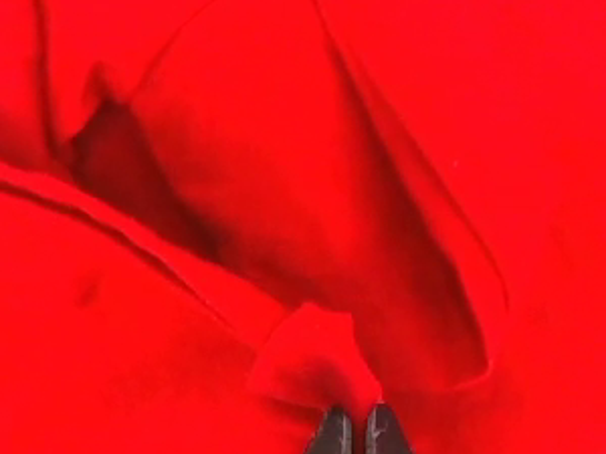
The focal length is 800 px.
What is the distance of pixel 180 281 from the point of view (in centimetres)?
17.1

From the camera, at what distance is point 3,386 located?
187 millimetres

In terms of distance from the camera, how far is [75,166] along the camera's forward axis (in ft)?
0.613

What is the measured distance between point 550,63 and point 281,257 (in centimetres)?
7.4

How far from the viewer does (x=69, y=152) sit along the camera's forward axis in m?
0.185

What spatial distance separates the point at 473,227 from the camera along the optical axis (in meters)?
0.176

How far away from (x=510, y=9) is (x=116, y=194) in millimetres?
98

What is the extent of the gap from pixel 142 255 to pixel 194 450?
46mm

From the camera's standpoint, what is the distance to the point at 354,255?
178 millimetres

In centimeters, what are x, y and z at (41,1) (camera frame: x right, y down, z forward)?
(-5.6, -4.8, 18.3)

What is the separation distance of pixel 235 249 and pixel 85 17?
6.0cm

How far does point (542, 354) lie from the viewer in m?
0.178

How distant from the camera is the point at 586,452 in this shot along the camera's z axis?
176 millimetres

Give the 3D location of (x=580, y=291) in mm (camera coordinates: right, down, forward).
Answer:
(65, 15, 180)

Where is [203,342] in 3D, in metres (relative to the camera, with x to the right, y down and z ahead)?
(-0.022, 0.026, 0.177)

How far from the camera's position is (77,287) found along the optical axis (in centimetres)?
18.1

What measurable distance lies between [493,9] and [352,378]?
3.50 inches

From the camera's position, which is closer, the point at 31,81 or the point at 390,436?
the point at 390,436

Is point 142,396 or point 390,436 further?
point 142,396
